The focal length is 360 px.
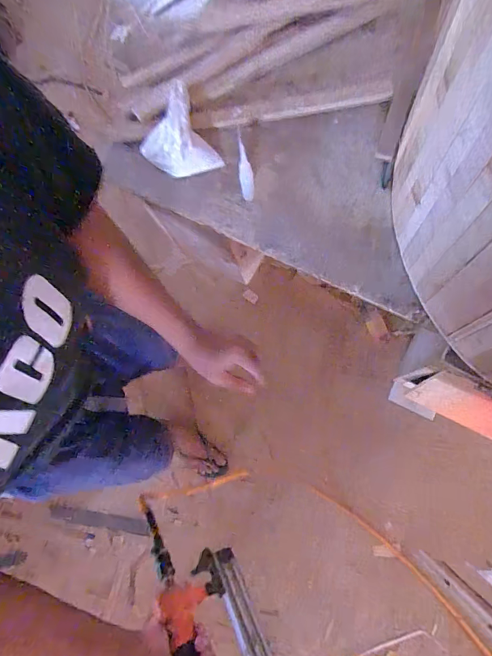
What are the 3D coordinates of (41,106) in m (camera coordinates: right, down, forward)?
(-0.214, -0.231, 0.396)

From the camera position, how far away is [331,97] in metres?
0.60

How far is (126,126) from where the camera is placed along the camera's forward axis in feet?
2.18

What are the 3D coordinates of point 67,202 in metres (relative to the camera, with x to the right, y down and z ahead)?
(-0.210, -0.147, 0.441)

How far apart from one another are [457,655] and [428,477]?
0.54m

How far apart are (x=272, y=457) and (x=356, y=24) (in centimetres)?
119.5

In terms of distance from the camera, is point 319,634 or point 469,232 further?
point 319,634

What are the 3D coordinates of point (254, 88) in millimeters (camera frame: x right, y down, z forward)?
(16, -423, 662)

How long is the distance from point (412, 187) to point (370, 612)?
1245mm

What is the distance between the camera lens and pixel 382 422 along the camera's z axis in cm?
127.2

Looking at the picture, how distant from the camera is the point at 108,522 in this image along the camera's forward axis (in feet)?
4.07

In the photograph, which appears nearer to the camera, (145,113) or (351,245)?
(351,245)

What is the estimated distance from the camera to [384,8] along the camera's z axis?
2.232 ft

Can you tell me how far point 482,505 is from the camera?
102.4 cm

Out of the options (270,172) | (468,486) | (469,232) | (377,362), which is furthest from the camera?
(377,362)

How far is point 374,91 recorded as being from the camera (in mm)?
595

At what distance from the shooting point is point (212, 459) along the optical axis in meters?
1.29

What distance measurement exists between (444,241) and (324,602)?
119.5 cm

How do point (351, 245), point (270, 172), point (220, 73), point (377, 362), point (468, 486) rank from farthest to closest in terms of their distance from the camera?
1. point (377, 362)
2. point (468, 486)
3. point (220, 73)
4. point (270, 172)
5. point (351, 245)

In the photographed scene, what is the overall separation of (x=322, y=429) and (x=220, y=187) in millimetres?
999

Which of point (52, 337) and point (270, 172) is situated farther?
point (270, 172)

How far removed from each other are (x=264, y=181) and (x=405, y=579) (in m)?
1.22

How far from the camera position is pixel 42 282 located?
0.941 ft
